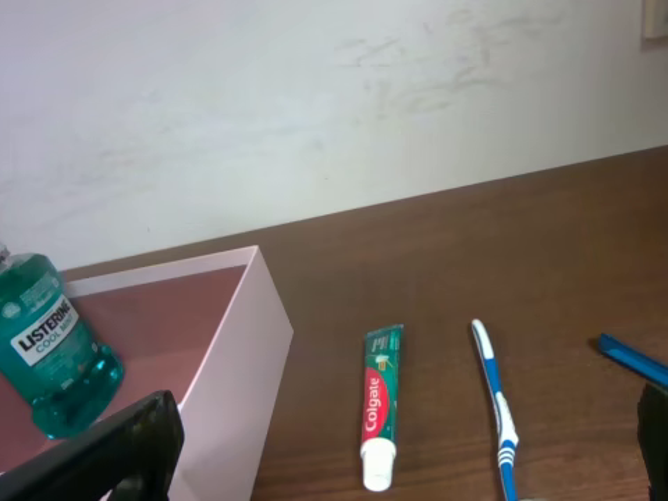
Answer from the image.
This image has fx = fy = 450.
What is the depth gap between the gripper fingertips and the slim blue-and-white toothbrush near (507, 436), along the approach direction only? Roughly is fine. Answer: 12 cm
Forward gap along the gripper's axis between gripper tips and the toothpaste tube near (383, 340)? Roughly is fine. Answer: 22 cm
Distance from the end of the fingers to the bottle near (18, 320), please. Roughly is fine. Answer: 34 cm
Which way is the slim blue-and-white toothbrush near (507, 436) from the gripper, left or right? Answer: right
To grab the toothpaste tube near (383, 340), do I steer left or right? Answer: left
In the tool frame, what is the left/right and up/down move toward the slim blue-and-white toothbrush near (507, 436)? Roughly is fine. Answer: 6 cm right / 14 cm down
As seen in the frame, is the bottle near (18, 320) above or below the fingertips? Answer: above
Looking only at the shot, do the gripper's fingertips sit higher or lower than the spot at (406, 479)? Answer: higher
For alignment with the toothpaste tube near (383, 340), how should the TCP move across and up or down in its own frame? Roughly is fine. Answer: 1 cm left / 14 cm down
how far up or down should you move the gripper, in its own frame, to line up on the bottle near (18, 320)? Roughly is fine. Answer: 10 cm down
